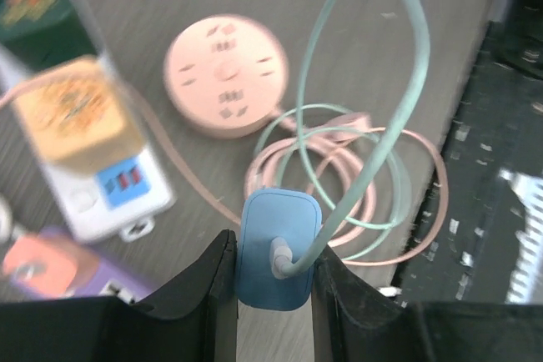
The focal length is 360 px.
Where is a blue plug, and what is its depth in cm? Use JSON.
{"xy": [282, 214], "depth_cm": 12.3}
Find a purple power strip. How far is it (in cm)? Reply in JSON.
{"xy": [110, 283], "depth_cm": 27.3}
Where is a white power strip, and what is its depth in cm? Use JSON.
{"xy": [110, 202], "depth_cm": 27.9}
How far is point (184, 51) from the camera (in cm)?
30.2
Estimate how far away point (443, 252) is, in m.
0.342
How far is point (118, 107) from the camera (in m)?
0.233
